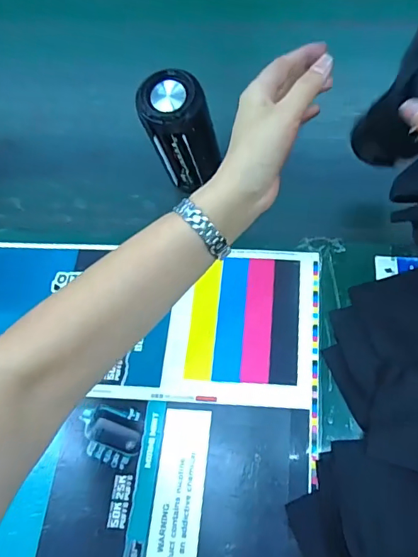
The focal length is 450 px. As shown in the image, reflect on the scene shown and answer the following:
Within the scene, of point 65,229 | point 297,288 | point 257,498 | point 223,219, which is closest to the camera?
point 223,219

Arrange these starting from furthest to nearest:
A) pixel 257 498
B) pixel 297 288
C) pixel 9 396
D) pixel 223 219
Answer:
pixel 297 288 > pixel 257 498 > pixel 223 219 > pixel 9 396

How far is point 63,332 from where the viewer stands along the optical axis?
320 mm

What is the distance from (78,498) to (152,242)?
238 mm

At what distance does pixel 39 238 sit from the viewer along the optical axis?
1.724 feet

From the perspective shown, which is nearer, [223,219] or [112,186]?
[223,219]

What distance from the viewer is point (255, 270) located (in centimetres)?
46.8

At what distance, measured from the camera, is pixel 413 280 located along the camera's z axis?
438 millimetres

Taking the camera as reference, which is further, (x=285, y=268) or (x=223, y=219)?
(x=285, y=268)

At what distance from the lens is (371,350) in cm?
41.6

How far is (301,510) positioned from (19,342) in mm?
257

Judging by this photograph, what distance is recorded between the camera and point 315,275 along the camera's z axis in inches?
17.99

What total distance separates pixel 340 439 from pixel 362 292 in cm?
14.0

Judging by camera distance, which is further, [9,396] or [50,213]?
[50,213]

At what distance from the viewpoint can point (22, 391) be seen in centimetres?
30.6

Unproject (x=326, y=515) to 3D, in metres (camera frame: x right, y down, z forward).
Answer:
(0.097, 0.192, 0.378)

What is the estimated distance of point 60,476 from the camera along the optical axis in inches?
16.80

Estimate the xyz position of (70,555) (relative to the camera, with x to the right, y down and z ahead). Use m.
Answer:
(-0.109, 0.222, 0.401)

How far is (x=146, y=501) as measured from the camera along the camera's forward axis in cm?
40.6

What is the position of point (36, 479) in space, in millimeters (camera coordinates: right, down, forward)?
(-143, 169, 420)

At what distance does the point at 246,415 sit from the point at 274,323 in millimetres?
89

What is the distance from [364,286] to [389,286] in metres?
0.025

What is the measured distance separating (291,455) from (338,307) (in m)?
0.142
